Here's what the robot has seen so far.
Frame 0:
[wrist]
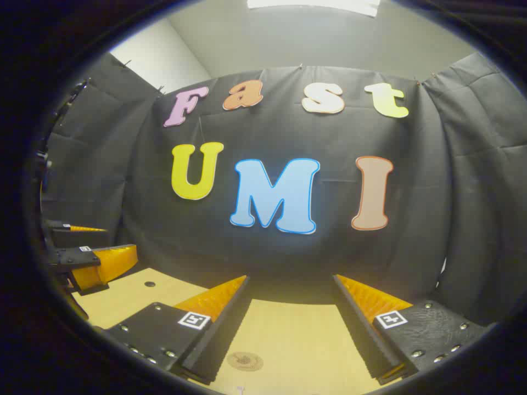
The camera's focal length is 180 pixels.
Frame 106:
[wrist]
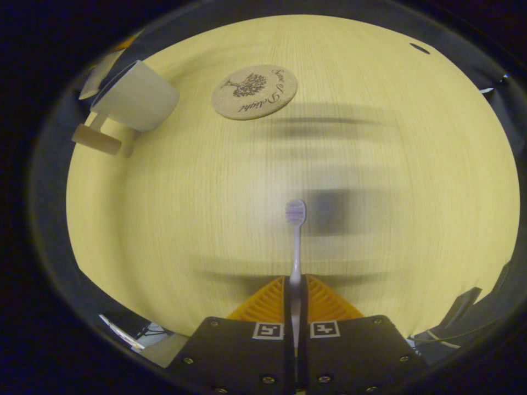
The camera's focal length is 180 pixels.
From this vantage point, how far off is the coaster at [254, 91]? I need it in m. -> 0.148 m
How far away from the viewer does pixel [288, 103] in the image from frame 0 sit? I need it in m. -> 0.703 m
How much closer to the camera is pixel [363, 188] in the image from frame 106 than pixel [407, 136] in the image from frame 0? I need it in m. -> 0.409 m
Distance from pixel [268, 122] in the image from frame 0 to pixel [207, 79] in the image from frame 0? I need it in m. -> 0.661 m
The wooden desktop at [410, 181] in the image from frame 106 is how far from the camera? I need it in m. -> 0.114 m
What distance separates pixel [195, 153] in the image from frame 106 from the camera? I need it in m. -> 0.158 m
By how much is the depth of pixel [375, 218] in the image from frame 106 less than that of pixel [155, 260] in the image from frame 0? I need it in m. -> 0.640 m
